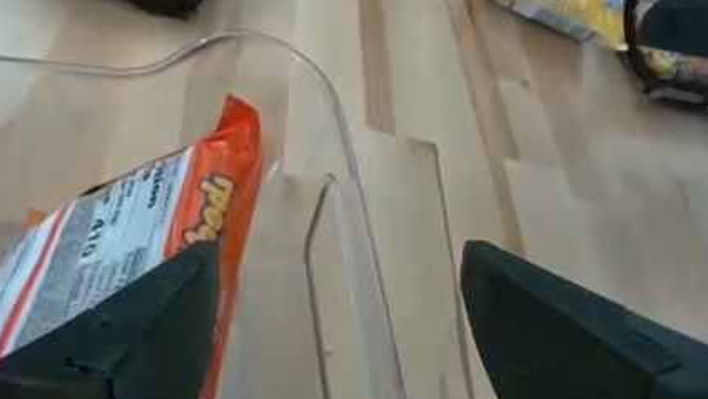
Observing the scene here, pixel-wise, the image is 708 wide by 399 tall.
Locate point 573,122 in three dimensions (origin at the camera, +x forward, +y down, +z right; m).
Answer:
(0.379, -0.052, 0.146)

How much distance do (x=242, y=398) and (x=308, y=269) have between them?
6.3 cm

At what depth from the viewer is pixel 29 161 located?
0.226m

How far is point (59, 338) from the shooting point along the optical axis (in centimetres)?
6.4

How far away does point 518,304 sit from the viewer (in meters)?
0.087

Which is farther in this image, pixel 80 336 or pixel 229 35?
pixel 229 35

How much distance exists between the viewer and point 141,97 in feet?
0.874

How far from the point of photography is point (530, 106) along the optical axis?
0.374 meters

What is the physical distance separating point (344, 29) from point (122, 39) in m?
0.142

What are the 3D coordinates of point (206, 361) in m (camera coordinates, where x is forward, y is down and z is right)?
(0.092, 0.028, -0.026)

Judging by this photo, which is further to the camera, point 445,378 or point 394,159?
point 394,159

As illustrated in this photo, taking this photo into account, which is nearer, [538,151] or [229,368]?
[229,368]

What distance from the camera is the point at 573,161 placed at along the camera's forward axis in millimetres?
356

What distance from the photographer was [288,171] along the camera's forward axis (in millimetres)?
274

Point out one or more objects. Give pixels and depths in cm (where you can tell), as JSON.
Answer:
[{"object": "red packet", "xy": [147, 239]}, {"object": "bin wall", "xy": [323, 181], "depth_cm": 27.9}]

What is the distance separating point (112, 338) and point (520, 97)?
35.1 centimetres

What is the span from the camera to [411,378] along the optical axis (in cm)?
23.8

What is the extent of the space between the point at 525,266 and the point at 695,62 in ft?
1.313
